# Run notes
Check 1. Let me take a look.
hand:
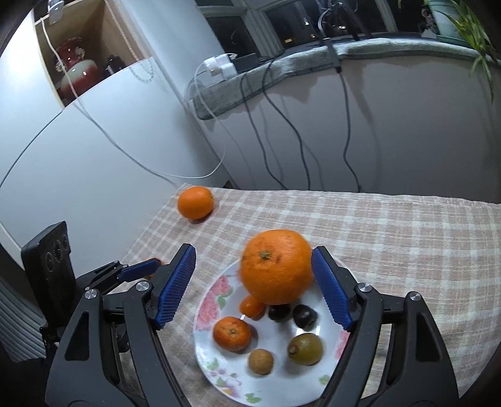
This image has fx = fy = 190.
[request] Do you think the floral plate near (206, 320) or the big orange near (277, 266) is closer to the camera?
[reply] the big orange
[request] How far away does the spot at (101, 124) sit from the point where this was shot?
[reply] 13.4 inches
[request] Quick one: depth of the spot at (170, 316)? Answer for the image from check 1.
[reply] 2.6 inches
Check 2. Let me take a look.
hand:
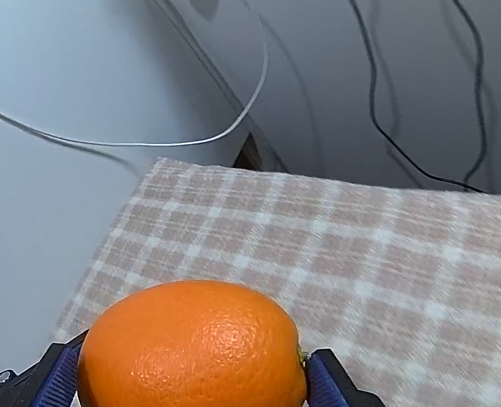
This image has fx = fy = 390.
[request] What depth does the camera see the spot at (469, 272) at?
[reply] 8.1 inches
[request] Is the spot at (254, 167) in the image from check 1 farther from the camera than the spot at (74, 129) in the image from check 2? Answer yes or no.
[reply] yes
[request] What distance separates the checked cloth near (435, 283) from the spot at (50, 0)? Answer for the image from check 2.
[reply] 15.7 inches
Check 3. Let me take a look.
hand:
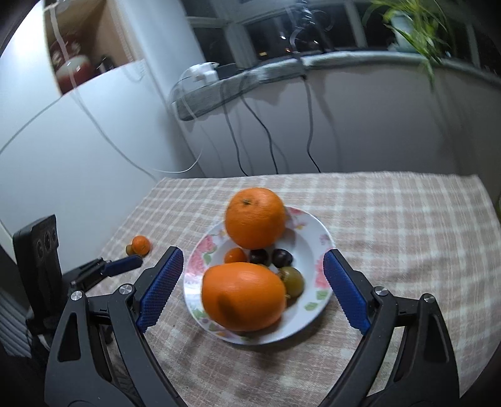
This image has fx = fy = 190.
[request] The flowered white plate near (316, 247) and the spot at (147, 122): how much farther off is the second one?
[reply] 12.0 inches
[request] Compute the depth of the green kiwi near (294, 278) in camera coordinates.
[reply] 6.8 inches
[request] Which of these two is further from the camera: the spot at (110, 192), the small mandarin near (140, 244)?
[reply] the spot at (110, 192)
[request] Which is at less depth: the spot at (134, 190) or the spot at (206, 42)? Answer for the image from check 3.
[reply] the spot at (134, 190)
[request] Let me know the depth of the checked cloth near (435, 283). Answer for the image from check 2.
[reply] 8.3 inches
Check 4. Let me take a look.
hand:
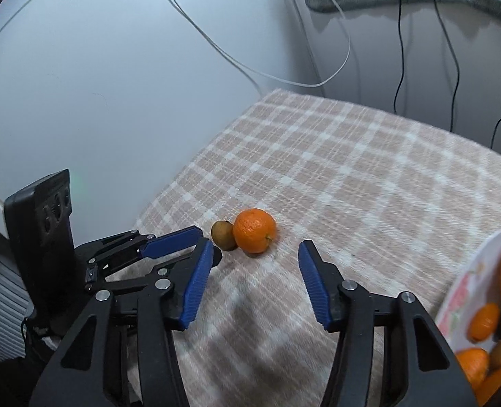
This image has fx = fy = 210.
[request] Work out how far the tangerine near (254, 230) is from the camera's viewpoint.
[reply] 6.6 inches
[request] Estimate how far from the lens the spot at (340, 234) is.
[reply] 6.4 inches
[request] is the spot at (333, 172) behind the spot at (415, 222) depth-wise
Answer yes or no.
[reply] yes
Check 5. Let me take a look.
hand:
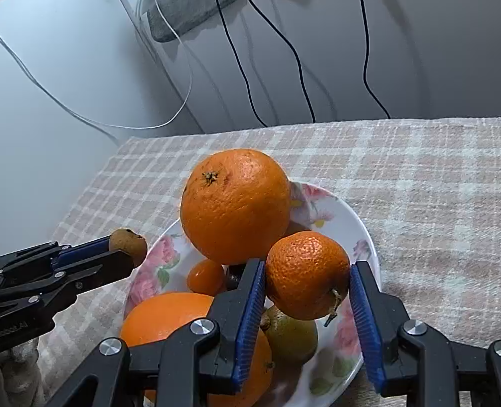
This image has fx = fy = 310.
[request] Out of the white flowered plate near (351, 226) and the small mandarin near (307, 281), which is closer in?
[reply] the small mandarin
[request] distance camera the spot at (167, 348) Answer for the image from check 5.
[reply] 2.9 inches
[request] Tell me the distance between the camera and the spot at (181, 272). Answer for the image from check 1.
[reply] 3.5 inches
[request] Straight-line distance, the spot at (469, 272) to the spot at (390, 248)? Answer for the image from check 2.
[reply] 2.2 inches
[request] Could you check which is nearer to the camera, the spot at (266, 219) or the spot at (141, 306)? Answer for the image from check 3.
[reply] the spot at (141, 306)
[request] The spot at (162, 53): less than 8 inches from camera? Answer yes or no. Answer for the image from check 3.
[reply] no
